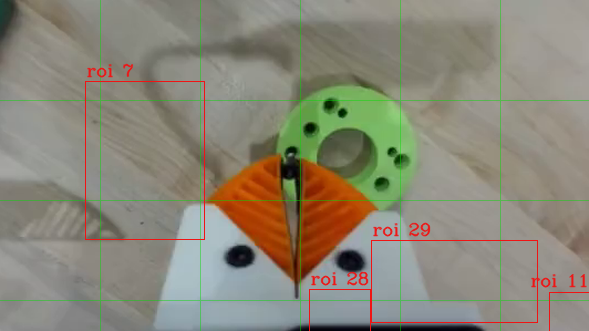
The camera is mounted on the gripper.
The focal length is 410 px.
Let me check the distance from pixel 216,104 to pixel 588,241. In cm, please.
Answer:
Approx. 28.3 cm
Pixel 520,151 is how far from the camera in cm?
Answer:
Approx. 28.1 cm
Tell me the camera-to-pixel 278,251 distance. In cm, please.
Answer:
Approx. 15.0 cm
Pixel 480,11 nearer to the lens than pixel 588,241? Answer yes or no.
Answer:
Yes
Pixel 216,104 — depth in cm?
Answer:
Approx. 26.5 cm
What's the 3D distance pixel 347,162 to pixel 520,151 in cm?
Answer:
Approx. 11.9 cm
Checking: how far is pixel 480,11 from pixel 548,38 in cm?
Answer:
Approx. 4.9 cm
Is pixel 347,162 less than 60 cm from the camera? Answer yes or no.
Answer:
Yes
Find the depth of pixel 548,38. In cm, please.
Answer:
Approx. 26.2 cm
